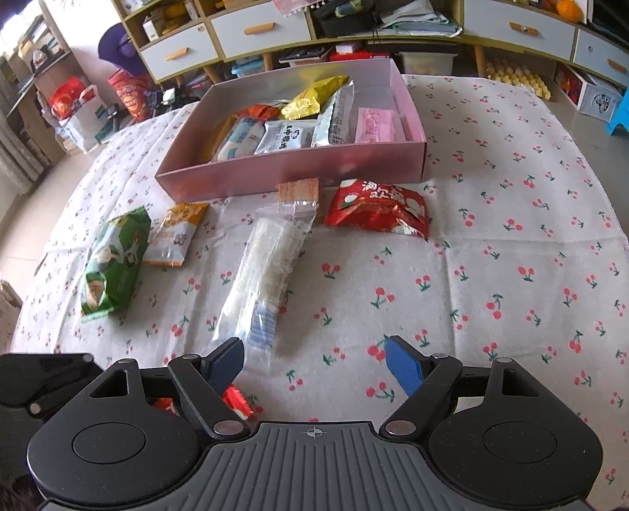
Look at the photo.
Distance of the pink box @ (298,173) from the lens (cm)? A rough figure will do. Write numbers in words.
twenty-four centimetres
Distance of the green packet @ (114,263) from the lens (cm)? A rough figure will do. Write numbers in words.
twenty-two centimetres
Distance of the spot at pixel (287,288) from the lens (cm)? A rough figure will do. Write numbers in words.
twenty-one centimetres
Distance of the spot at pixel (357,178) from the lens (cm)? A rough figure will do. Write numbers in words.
twenty-four centimetres
